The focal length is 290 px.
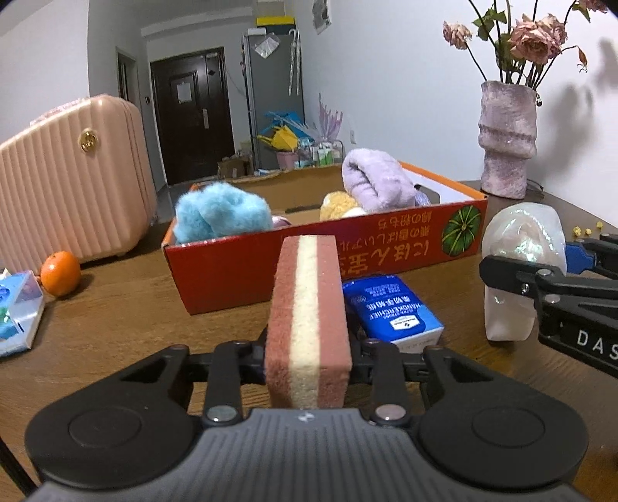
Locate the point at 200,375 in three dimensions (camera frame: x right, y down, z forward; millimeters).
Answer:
(-39, 42, 94)

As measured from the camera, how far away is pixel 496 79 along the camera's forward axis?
59.2cm

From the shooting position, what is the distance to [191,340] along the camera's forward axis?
0.22m

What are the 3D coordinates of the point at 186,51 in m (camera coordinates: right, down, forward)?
(-1.833, -3.133, 3.264)

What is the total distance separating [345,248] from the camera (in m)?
0.25

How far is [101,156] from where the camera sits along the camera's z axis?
28.4cm

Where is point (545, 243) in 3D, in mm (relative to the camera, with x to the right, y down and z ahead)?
(122, -8, 111)

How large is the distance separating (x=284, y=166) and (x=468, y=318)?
257.9cm

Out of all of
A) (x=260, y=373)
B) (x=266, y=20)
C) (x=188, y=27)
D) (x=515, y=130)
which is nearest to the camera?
(x=260, y=373)

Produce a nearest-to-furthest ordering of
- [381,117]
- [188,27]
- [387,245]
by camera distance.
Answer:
1. [387,245]
2. [381,117]
3. [188,27]

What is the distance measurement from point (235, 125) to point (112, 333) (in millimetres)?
4544

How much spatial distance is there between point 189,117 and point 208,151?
0.64 metres

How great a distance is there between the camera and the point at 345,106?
173.2cm

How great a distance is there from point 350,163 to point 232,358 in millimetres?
276

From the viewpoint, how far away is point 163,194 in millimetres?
3715

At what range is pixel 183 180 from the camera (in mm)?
4275

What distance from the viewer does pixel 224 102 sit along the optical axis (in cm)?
388.4

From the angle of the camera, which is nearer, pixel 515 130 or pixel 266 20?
pixel 515 130

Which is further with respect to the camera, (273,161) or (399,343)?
(273,161)

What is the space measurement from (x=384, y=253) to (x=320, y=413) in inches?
8.51

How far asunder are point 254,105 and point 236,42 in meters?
2.09

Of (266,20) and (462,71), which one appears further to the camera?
(266,20)

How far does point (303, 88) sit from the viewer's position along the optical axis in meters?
2.55
